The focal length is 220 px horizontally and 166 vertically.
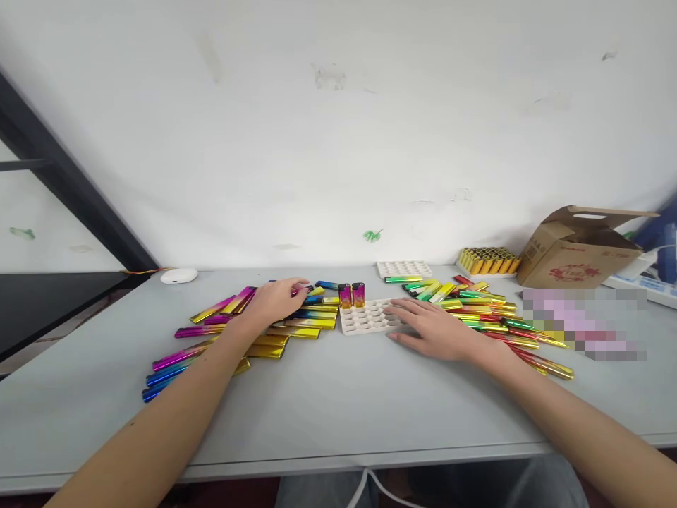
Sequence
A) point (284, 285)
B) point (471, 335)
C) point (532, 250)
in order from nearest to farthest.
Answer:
1. point (471, 335)
2. point (284, 285)
3. point (532, 250)

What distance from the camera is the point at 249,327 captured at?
310 millimetres

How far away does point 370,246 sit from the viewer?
51.8 centimetres

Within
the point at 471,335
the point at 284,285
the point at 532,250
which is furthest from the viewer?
the point at 532,250

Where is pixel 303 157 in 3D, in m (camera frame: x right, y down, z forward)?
(-0.061, -0.230, 0.419)

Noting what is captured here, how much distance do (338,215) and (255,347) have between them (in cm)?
33.3

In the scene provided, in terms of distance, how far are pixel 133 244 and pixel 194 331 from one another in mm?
326

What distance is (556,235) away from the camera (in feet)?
1.194

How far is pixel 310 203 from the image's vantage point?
0.455 metres

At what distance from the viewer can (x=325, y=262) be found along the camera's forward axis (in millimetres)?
554

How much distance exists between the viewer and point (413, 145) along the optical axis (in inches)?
14.69

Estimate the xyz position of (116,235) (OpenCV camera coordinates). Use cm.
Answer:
(-45.3, -5.1, 52.9)

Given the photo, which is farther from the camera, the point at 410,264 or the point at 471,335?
the point at 410,264

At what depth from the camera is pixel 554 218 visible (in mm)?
388

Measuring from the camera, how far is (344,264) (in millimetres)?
555

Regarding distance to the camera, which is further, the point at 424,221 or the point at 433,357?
the point at 424,221

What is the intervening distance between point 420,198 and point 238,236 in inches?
15.49

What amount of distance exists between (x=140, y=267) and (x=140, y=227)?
0.128 meters

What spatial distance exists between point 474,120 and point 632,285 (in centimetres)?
54.2

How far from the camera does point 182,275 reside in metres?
0.519

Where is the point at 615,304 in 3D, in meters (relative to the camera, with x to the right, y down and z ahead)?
(0.582, 0.140, 0.402)

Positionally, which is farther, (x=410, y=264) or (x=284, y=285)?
(x=410, y=264)

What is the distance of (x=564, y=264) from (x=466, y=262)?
17.3 centimetres
